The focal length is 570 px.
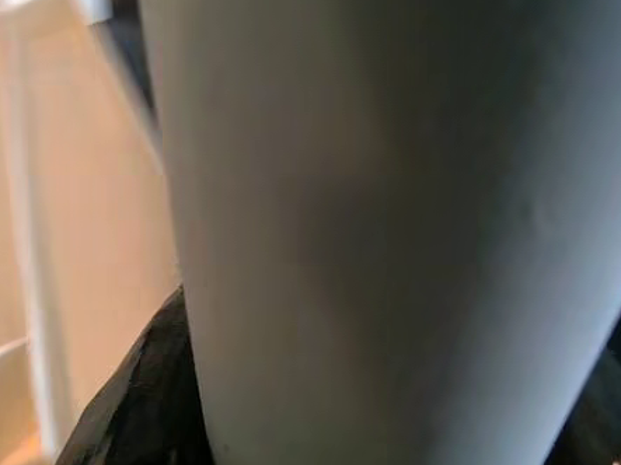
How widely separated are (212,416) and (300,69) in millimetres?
38

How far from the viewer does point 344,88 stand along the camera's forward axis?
4.1 cm

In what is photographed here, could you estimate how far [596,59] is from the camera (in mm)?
41

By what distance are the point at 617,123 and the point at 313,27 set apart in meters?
0.025

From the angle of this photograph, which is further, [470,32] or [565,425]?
[565,425]

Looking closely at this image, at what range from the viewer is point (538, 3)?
0.126ft

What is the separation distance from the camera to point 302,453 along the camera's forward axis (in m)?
0.054

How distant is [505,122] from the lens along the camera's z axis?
0.042m

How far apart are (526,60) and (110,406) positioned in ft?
0.174

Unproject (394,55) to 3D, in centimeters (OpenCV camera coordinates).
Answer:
(0.6, -1.2, 4.0)

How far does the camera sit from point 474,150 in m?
0.043

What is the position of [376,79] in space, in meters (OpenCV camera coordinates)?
(0.005, -0.011, 0.041)

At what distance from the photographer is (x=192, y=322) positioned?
5.8cm

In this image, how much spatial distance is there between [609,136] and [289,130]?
0.081ft

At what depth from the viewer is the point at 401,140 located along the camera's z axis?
0.043 meters

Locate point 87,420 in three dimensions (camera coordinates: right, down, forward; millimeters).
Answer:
(-25, 21, 62)

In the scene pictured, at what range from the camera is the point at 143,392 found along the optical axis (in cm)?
6.2

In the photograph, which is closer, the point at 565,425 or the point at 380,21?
the point at 380,21
